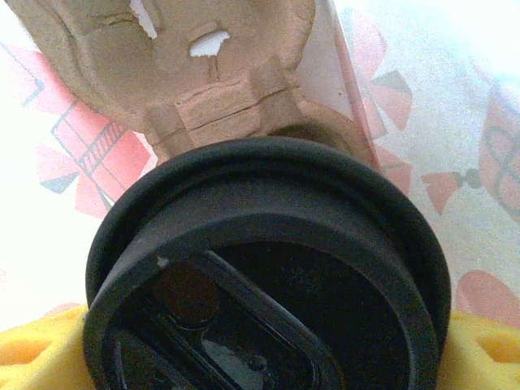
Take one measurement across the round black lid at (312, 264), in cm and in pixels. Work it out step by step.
True span ≈ 8.5 cm
Edges: (87, 264), (445, 264)
Span in the image = 445 - 87 = 358 px
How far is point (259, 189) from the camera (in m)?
0.062
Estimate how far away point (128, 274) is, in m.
0.059
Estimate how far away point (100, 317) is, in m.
0.064
